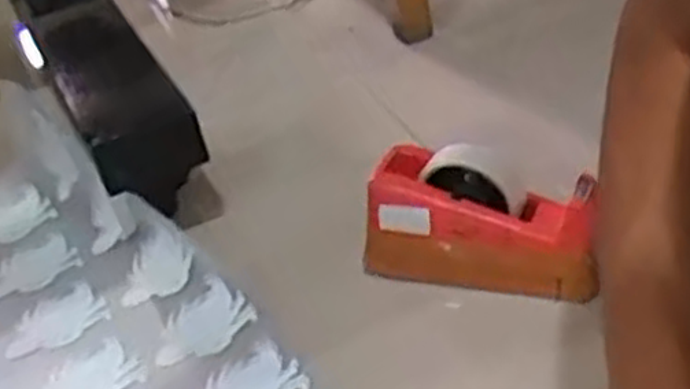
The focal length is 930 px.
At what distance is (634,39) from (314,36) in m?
0.803

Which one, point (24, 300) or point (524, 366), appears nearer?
point (524, 366)

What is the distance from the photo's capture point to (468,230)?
0.749 meters

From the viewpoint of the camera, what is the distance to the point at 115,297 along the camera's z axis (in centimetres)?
85.7

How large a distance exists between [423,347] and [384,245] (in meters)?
0.094

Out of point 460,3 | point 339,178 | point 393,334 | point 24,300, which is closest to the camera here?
point 393,334

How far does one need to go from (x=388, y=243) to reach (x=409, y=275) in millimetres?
37

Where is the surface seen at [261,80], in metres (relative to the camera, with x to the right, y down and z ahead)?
(-0.091, -0.128, 1.072)

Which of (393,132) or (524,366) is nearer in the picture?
(524,366)

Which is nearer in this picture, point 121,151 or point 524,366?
point 524,366

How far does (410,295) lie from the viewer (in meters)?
0.798

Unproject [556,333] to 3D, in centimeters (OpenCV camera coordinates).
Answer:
(16.7, 11.0, 71.4)

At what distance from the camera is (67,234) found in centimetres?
95.1

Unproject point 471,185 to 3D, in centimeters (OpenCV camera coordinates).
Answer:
(10.3, -0.7, 74.9)

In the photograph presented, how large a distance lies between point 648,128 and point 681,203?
1.54 inches

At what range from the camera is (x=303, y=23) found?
48.81 inches

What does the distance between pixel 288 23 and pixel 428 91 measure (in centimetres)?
20.7

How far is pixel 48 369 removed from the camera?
80.2cm

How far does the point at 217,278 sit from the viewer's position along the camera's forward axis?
830 mm

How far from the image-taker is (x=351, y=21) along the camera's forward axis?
1.237 m

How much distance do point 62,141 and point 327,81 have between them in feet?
1.066

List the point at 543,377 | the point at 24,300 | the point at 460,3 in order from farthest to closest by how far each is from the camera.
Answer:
the point at 460,3 → the point at 24,300 → the point at 543,377

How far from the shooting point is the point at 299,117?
106.3cm
